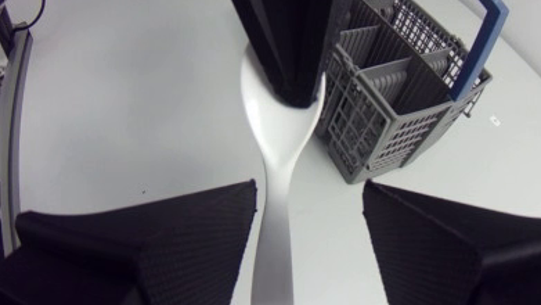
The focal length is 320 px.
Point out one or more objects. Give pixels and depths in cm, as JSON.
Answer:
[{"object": "white plastic spoon", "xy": [274, 234], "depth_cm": 10.1}]

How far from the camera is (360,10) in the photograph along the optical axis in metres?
0.299

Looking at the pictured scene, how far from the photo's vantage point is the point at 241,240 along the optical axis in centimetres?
11.2

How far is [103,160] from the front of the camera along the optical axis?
0.299 metres

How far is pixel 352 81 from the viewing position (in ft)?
0.771

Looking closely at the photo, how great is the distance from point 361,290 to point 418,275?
21.1cm

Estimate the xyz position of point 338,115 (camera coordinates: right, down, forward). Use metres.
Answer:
(0.061, -0.033, 0.276)

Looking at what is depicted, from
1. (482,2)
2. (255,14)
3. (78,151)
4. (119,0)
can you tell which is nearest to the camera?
(255,14)

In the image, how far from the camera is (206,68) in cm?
38.0

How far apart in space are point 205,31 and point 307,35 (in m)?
0.386

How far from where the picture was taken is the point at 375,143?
0.785ft

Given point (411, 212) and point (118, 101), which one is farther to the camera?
point (118, 101)

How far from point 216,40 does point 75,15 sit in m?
0.267

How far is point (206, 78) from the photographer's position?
0.370 meters

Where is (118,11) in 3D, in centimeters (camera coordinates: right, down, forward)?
(-25.3, -21.2, 42.9)

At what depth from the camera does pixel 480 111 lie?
0.389 meters

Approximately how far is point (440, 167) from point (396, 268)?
29.3 cm

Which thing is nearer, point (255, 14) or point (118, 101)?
point (255, 14)
